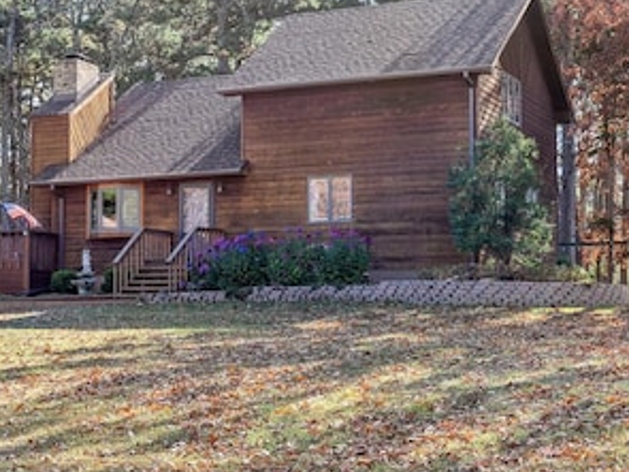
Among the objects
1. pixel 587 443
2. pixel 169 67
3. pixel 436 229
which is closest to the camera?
pixel 587 443

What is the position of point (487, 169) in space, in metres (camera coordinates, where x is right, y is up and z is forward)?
(3.28, 1.28, 20.14)

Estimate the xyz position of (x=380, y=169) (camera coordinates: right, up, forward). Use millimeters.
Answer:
(1388, 1419, 22077)

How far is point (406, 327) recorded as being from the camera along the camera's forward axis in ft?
52.2

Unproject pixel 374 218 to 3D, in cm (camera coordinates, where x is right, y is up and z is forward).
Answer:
(125, 37, 2210)

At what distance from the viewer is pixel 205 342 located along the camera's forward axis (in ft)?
48.1

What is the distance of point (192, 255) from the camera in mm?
21757

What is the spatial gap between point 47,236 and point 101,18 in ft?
50.0

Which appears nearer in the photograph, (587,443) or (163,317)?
(587,443)

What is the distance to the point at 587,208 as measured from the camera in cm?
4234

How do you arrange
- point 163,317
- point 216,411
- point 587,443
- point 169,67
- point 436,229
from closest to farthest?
point 587,443
point 216,411
point 163,317
point 436,229
point 169,67

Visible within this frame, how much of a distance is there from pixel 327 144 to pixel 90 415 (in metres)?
12.9

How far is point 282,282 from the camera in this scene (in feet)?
66.7

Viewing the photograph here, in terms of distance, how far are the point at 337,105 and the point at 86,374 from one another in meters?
11.4

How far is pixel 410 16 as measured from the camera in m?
24.7

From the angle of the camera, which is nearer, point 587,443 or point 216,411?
point 587,443

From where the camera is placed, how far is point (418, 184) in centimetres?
2180

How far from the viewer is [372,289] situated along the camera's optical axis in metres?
19.8

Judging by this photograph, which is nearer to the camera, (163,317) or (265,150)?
(163,317)

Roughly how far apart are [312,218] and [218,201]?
7.96ft

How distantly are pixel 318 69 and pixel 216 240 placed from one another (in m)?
4.44

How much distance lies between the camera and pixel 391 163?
22.0 metres

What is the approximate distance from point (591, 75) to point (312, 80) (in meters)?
8.39
